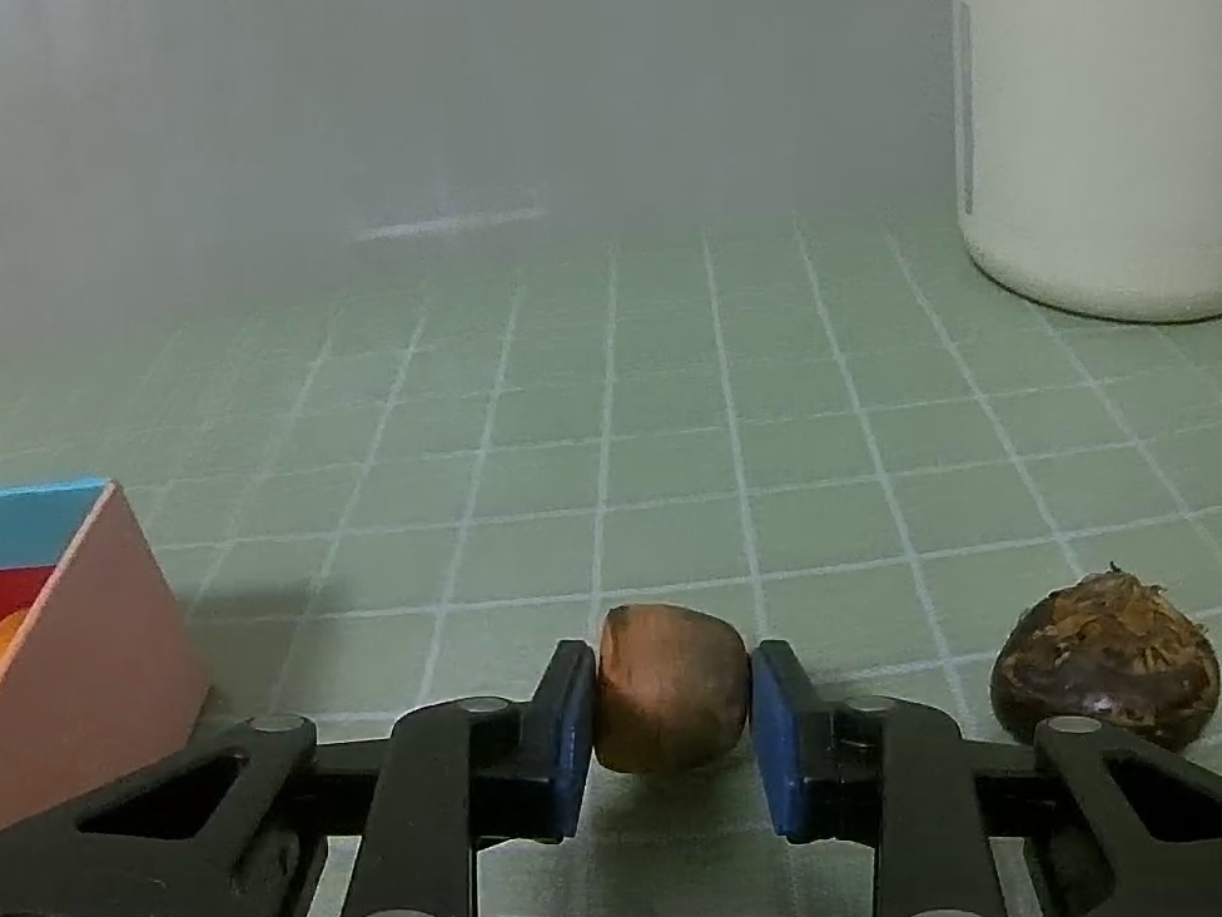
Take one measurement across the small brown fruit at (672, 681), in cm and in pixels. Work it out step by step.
Real size ≈ 2.8 cm
Edge pixels: (670, 776), (675, 606)
Size in pixels = √((675 - 670)² + (776 - 606)²) = 170 px
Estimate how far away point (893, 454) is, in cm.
24.9
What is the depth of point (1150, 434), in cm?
24.0
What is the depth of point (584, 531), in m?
0.236
